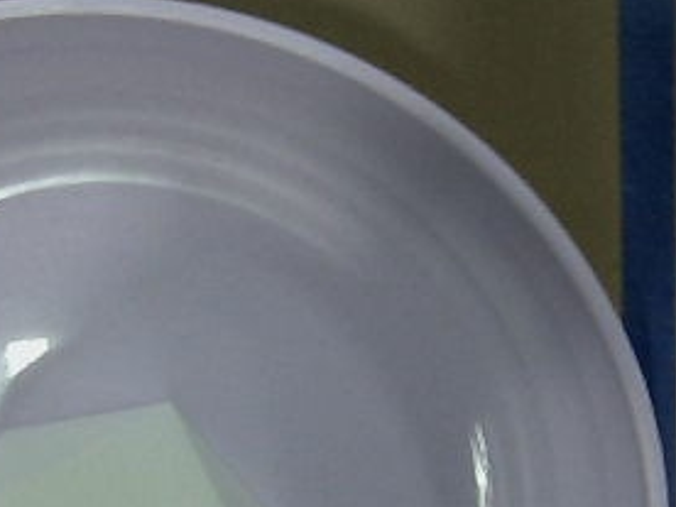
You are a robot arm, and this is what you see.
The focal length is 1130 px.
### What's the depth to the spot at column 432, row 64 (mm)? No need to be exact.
209

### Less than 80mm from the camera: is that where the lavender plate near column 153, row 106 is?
no

